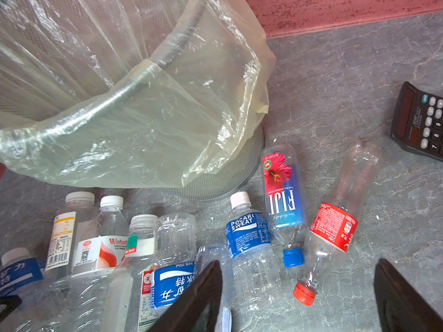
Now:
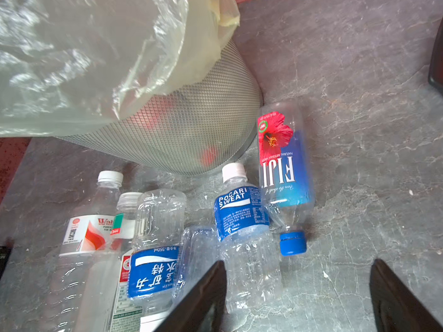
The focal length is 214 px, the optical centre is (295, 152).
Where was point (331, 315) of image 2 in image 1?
[319, 312]
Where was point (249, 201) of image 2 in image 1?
[256, 224]
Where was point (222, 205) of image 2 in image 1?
[234, 229]
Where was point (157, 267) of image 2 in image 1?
[179, 280]
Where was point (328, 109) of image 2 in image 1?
[316, 148]
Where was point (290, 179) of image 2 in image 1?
[292, 208]
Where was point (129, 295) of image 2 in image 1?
[154, 305]
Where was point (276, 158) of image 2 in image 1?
[280, 191]
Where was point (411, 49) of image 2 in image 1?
[379, 105]
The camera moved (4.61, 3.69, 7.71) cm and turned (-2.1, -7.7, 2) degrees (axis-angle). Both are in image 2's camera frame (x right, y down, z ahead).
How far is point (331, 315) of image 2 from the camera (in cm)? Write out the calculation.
Same point in image 1: (319, 312)
Lens distortion: small, but non-square pixels can throw off triangulation
Depth ≈ 24.1 cm
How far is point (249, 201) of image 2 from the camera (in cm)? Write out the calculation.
Same point in image 1: (256, 224)
Lens distortion: small, but non-square pixels can throw off triangulation
Depth ≈ 26.0 cm
